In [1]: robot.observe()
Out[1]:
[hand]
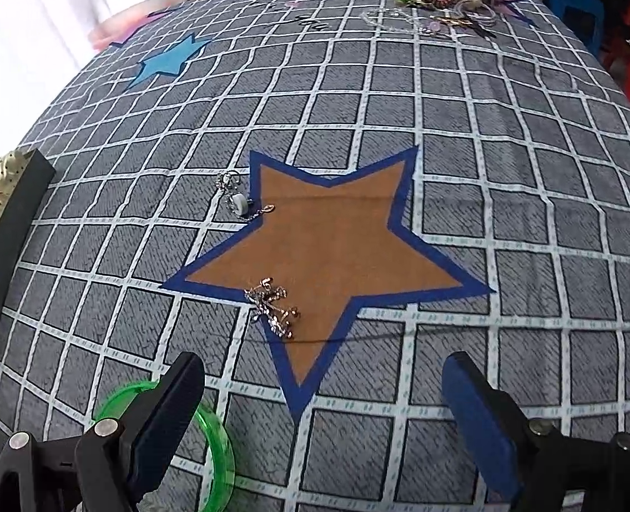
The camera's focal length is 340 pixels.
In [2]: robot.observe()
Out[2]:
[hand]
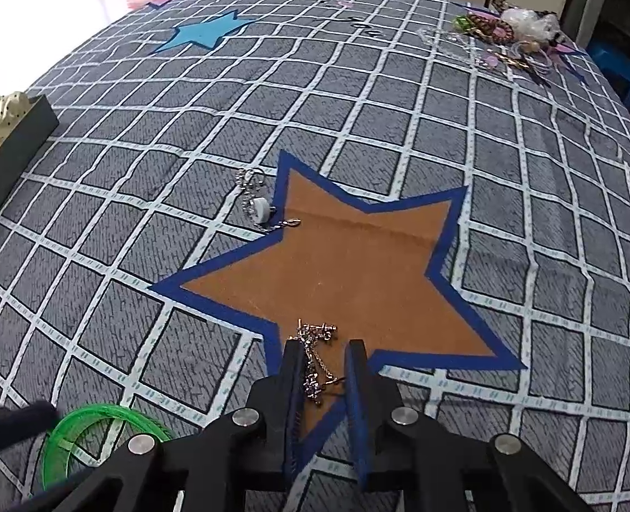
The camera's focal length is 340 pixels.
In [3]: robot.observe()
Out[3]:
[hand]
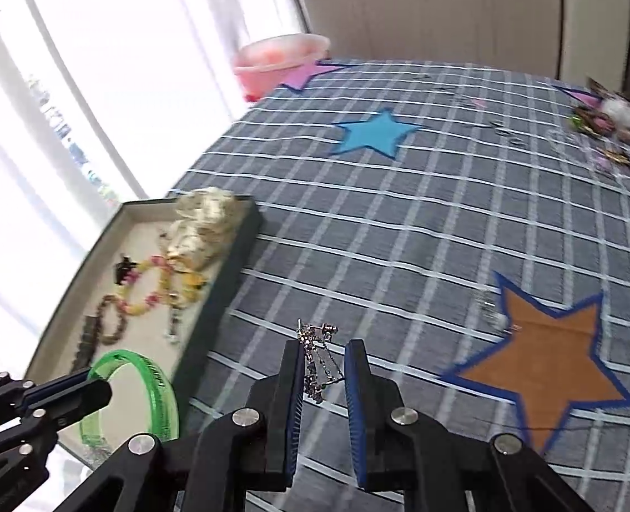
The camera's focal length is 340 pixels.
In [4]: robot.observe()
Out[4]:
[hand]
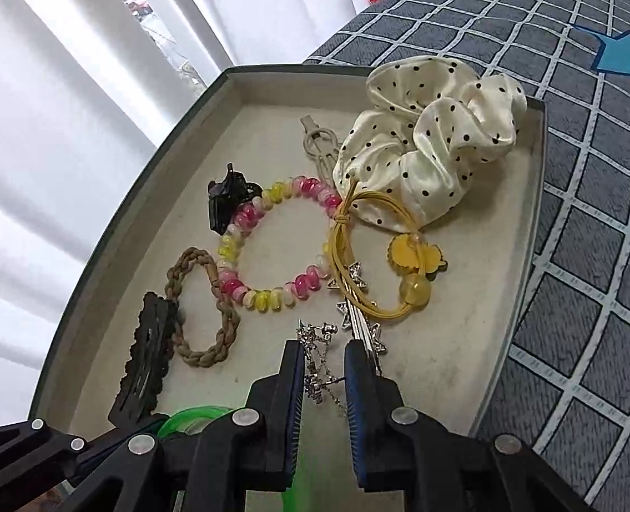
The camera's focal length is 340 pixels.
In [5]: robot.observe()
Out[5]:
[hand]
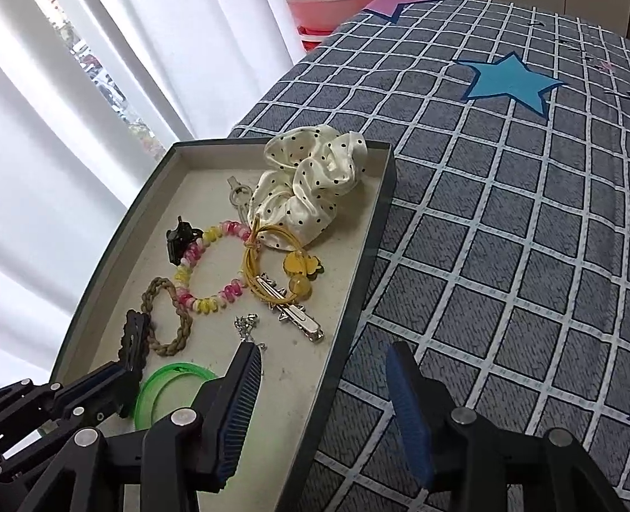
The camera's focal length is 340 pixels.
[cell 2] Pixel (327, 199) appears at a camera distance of 0.172 metres.
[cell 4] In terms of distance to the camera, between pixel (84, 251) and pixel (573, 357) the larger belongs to pixel (84, 251).
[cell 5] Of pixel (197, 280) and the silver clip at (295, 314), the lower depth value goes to the silver clip at (295, 314).
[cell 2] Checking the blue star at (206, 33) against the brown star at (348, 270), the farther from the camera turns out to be the blue star.
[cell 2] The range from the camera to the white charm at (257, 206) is 0.159 metres.
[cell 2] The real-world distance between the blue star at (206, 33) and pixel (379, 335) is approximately 0.363 metres.
